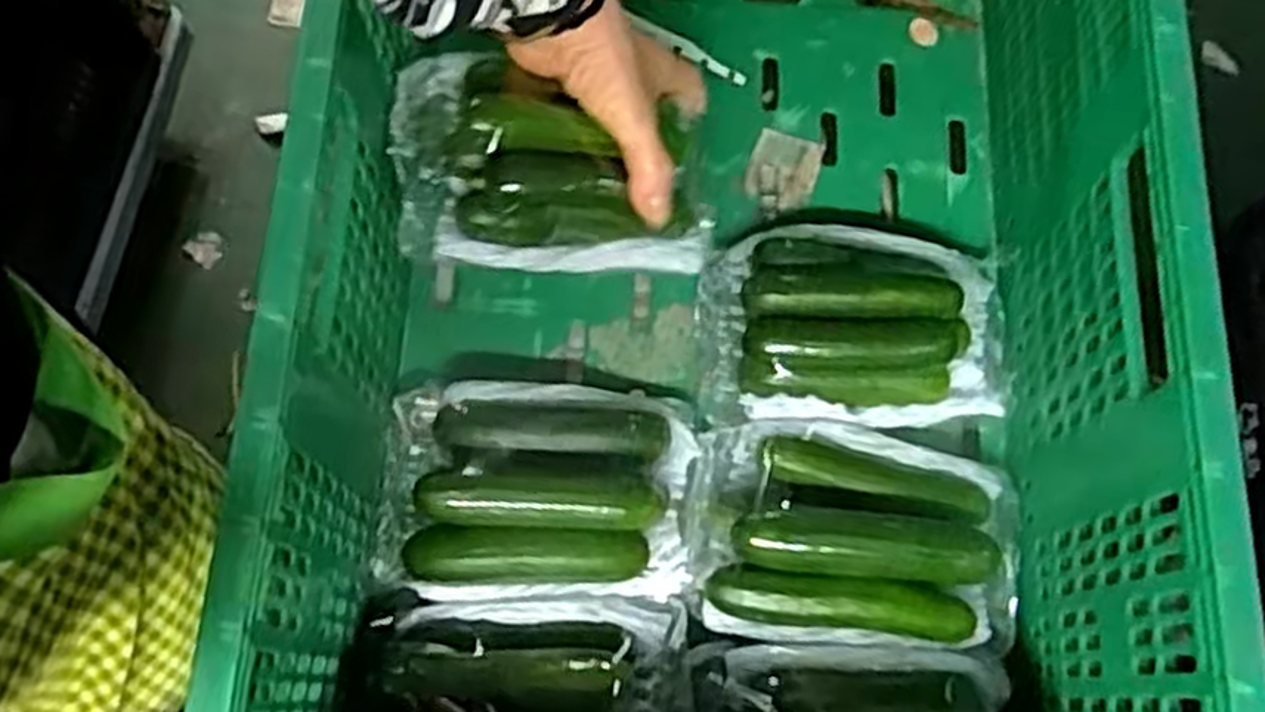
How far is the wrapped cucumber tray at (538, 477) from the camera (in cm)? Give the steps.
Endpoints: (386, 487), (685, 487)
Physical size ≈ 16.4 cm
Size in pixels = 685 - 386 = 299 px
Focal length ≈ 1080 px
Distance from the camera = focal length * physical size / size in pixels = 1080 * 16.4 / 299 = 59.2 cm
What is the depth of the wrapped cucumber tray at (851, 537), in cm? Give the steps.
Endpoints: (687, 532), (1014, 532)
Physical size ≈ 17.7 cm
Size in pixels = 1014 - 687 = 327 px
Distance from the camera = focal length * physical size / size in pixels = 1080 * 17.7 / 327 = 58.5 cm
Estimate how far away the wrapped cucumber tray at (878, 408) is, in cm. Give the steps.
Endpoints: (699, 324), (999, 324)
Physical size ≈ 17.4 cm
Size in pixels = 999 - 699 = 300 px
Distance from the camera = focal length * physical size / size in pixels = 1080 * 17.4 / 300 = 62.6 cm
